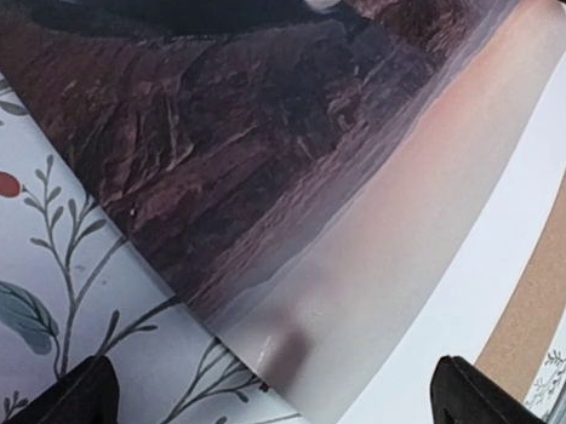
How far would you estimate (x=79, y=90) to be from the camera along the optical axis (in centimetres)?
9.6

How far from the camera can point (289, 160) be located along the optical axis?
0.410ft

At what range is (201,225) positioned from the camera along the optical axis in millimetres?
112

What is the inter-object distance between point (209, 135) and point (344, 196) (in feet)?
0.16

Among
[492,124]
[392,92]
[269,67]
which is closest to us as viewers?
[269,67]

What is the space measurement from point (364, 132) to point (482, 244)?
8.1 cm

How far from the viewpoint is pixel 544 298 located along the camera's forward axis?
20.1 centimetres

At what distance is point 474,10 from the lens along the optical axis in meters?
0.18

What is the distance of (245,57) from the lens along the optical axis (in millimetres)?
119

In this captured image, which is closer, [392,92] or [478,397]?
[478,397]

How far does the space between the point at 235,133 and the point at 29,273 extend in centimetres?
6.9

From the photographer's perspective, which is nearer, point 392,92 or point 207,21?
point 207,21

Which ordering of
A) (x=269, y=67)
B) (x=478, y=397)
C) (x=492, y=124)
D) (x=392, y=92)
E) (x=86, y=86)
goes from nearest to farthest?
(x=478, y=397) → (x=86, y=86) → (x=269, y=67) → (x=392, y=92) → (x=492, y=124)

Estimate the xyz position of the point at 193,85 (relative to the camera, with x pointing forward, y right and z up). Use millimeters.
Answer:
(111, -25, 36)

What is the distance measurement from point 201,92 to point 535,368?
0.23 meters

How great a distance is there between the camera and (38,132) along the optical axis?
92 millimetres

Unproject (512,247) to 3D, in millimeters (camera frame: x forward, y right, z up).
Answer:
(183, 113, -20)

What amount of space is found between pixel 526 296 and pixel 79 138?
0.21 metres

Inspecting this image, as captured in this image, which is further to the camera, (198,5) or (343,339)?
(343,339)

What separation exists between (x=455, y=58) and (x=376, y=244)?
0.10 metres

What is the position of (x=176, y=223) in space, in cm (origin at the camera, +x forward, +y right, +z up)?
(10.9, -2.9, -0.3)

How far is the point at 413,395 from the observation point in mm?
149

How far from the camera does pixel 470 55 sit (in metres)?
0.17
